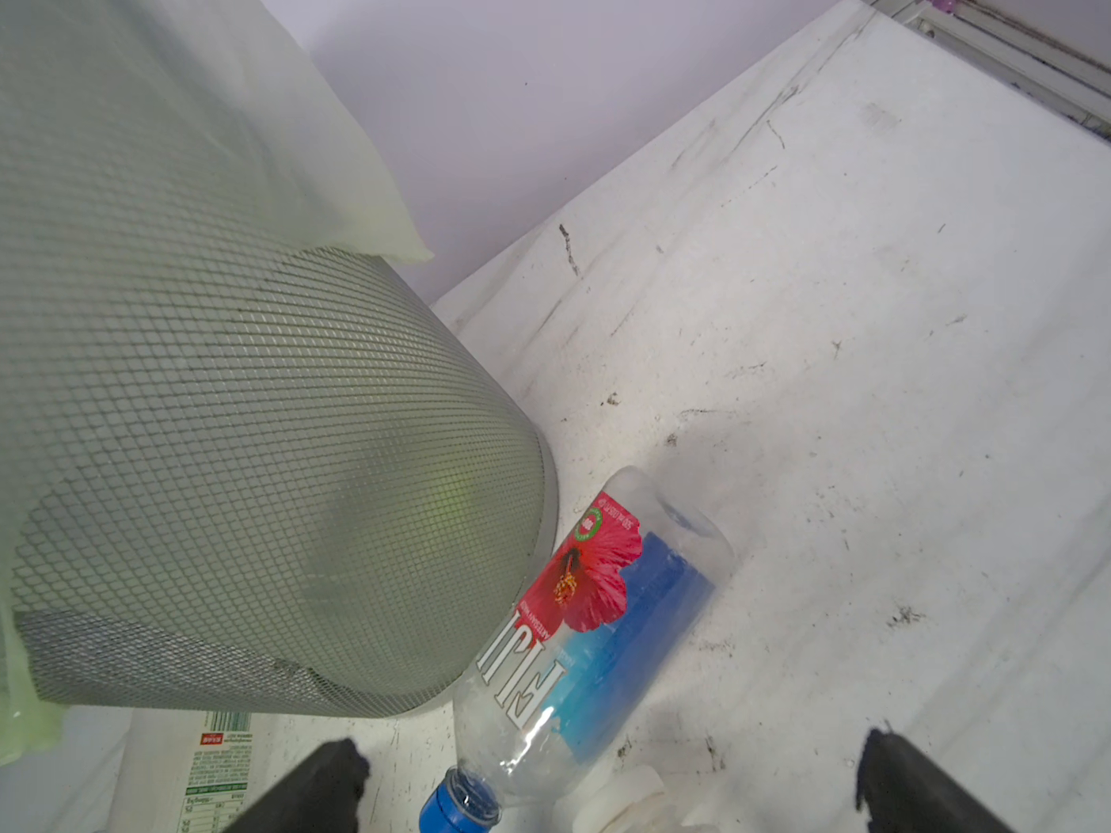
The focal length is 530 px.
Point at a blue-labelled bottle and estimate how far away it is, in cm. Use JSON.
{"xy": [553, 687], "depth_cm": 21.9}
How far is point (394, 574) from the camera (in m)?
0.24
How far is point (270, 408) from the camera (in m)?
0.18
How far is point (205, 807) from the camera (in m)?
0.31
